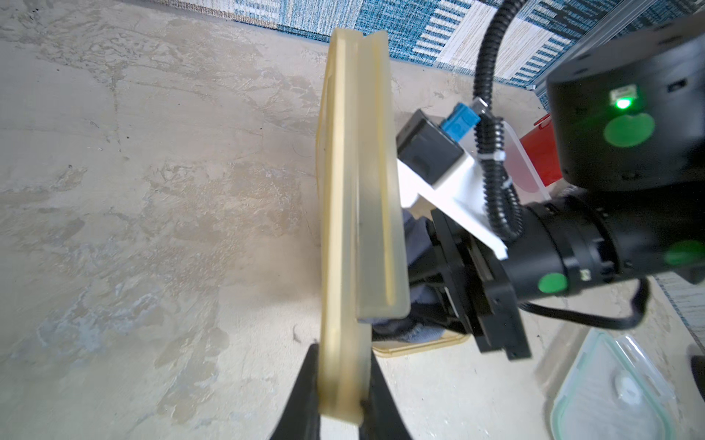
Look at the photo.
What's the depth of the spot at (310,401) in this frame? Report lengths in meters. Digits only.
0.066
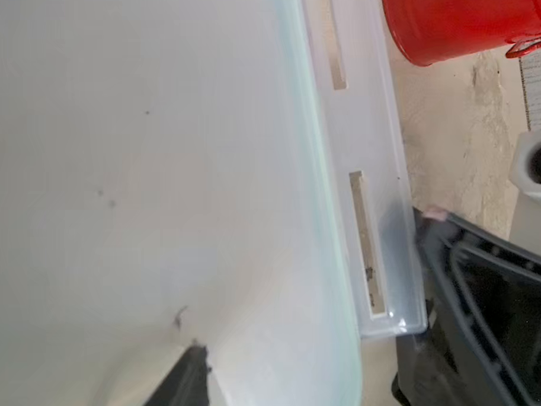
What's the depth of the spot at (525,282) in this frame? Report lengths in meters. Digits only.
0.149
